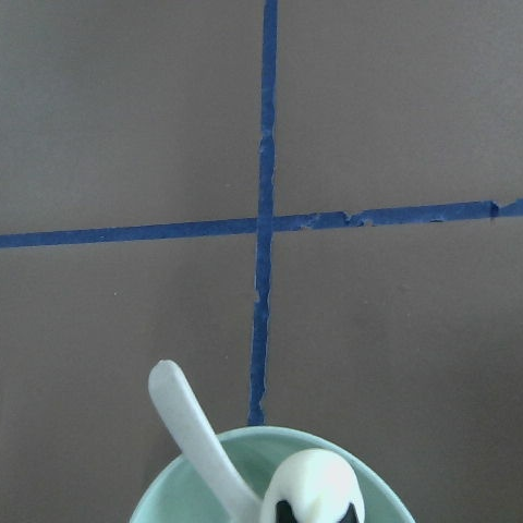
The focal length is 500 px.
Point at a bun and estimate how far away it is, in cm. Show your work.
Position in the image: (313, 488)
Edge pixels: (269, 485), (359, 485)
Size in the image = 359 - 269 = 90 px
Real size ≈ 3.3 cm
Depth = focal length × real size / size in the image = 500 × 3.3 / 90 = 18.3 cm
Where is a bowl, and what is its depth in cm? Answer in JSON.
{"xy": [177, 490], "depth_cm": 22.9}
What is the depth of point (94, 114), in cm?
37.1
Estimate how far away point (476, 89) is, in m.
0.29
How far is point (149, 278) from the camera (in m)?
0.32
